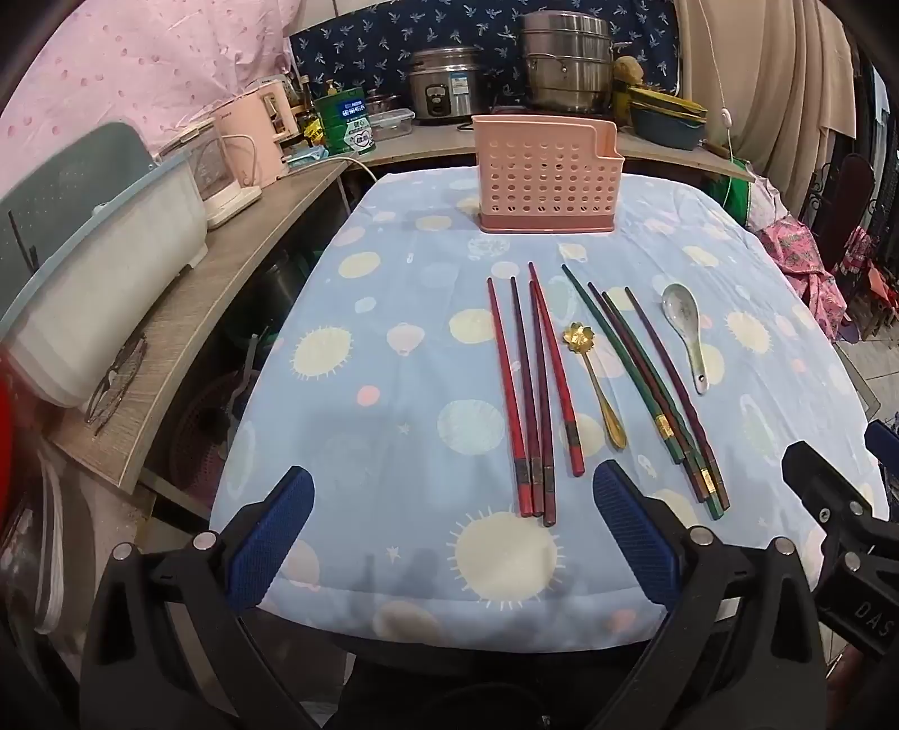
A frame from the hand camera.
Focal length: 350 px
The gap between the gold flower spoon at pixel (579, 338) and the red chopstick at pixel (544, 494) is 1.9 cm.
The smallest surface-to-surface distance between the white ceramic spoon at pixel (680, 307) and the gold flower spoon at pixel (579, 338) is 8.6 cm.
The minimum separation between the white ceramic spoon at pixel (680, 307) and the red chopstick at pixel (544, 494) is 13.2 cm.
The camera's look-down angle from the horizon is 51 degrees.
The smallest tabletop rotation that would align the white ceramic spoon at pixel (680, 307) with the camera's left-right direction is 86 degrees.
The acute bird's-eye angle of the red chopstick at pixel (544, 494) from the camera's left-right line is 84 degrees.
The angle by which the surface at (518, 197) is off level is 89 degrees.
